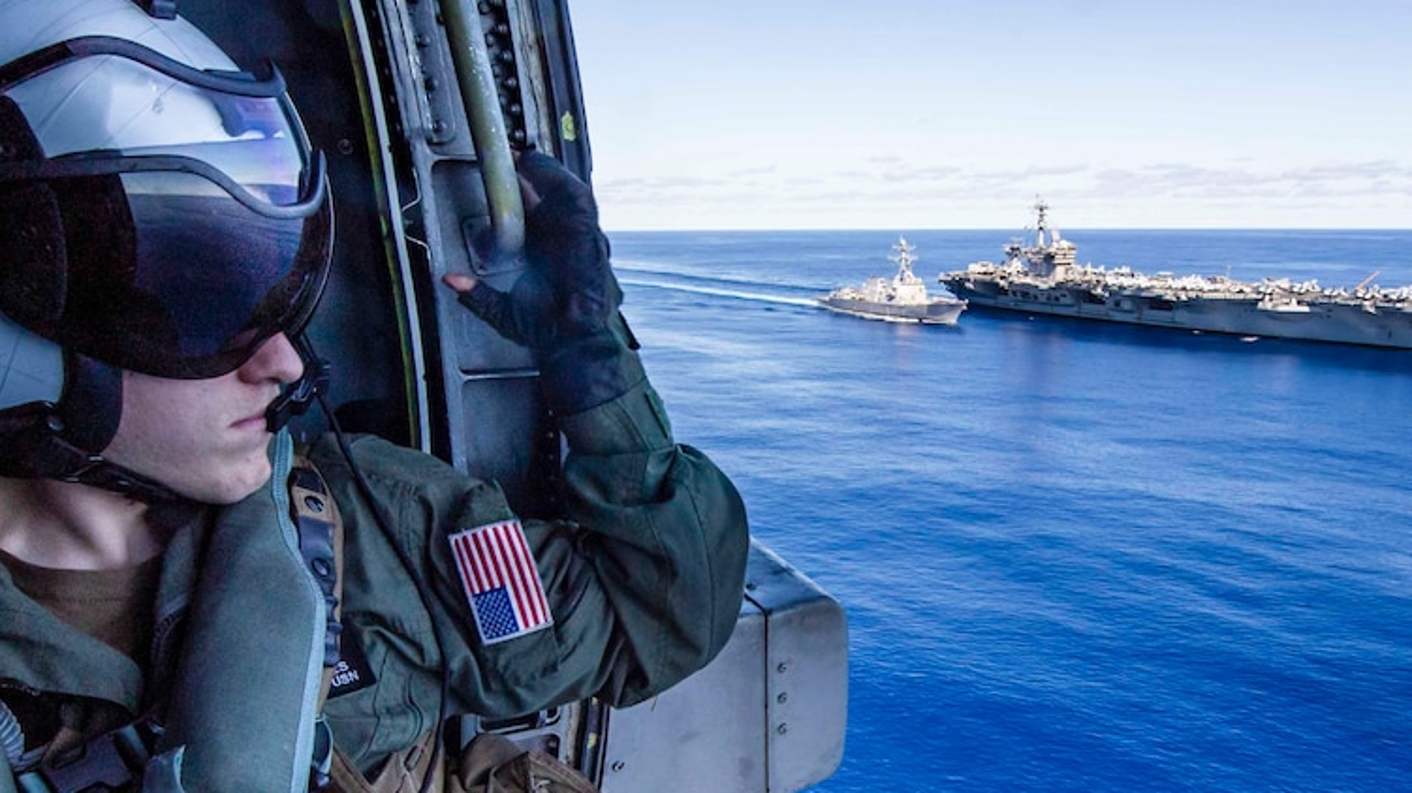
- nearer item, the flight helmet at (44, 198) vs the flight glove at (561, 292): the flight helmet
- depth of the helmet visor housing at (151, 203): 62.2 centimetres
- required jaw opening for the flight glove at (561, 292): 10.2 centimetres
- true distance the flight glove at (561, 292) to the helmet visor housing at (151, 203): 33.7 centimetres
